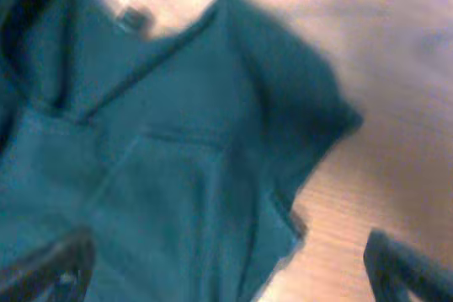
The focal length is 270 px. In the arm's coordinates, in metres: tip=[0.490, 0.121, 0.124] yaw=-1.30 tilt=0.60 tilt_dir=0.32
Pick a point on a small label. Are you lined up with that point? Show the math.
Small label: at (131, 15)
Going straight down, the gripper lands at: (236, 220)
Error right in the picture ≈ -0.097 m
Error up in the picture ≈ 0.184 m
Picture right, in the arm's axes = (cos(yaw), sin(yaw)) = (cos(-1.30), sin(-1.30)) = (0.267, -0.964)
Picture up, in the arm's axes = (-sin(yaw), cos(yaw)) = (0.964, 0.267)
Move = error right · picture right + error up · picture up = -0.097 · (0.267, -0.964) + 0.184 · (0.964, 0.267) = (0.151, 0.143) m
Target = tip + move = (0.490, 0.121) + (0.151, 0.143) = (0.641, 0.264) m
Length of the move = √(0.151² + 0.143²) = 0.208 m
Lined up (within 0.02 m)? 0.208 ≥ 0.02, so no
